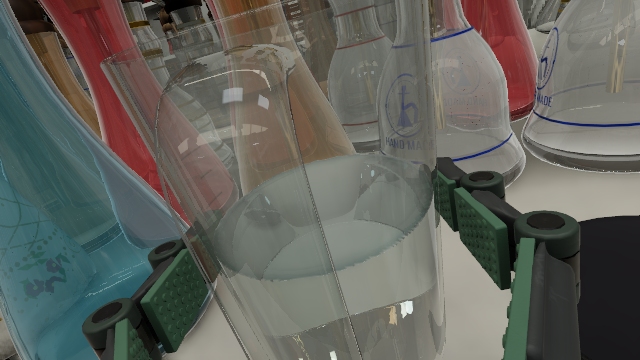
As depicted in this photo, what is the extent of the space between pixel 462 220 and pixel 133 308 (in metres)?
0.123

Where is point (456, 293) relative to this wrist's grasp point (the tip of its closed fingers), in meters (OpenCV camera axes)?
(0.092, 0.061, 0.061)

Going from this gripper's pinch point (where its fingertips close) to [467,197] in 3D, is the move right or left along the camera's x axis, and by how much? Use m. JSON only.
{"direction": "right", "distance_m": 0.053}

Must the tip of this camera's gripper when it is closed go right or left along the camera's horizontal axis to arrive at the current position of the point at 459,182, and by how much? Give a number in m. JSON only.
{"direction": "right", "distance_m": 0.056}

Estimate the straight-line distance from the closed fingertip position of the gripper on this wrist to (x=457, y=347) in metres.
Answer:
0.116

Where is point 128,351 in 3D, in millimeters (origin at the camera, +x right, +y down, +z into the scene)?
(-53, 47, 92)

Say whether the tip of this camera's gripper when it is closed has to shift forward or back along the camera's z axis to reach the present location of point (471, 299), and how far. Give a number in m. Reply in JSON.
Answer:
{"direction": "forward", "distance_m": 0.054}

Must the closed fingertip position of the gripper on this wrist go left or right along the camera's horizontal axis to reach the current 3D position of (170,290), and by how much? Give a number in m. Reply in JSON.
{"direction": "left", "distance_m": 0.058}

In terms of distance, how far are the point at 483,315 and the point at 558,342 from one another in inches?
6.31

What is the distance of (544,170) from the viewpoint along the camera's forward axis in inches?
13.32

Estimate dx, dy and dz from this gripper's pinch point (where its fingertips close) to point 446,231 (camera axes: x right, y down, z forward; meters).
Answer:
(0.109, 0.027, 0.123)

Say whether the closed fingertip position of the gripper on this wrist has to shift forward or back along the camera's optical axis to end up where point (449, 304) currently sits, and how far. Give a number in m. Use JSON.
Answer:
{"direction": "forward", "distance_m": 0.055}

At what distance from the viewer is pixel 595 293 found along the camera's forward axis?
7.96 inches

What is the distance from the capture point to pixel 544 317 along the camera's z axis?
2.79 inches

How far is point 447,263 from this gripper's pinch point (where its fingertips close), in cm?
13.9

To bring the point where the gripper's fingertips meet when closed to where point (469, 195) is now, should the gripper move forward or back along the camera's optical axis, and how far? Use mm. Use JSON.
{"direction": "back", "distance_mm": 45}

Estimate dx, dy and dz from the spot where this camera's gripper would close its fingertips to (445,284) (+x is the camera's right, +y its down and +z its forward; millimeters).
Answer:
(88, 57, 71)

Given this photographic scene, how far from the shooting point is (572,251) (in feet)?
0.298

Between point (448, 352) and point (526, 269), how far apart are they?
14.0 cm

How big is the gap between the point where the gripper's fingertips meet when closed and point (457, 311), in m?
0.121
